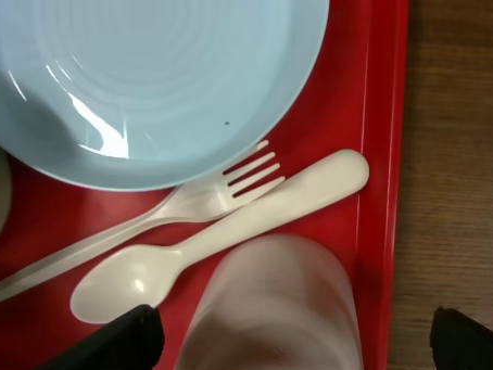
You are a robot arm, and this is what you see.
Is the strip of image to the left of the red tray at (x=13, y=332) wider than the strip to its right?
no

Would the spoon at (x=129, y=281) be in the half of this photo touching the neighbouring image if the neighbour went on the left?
yes

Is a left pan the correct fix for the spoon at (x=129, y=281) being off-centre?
yes

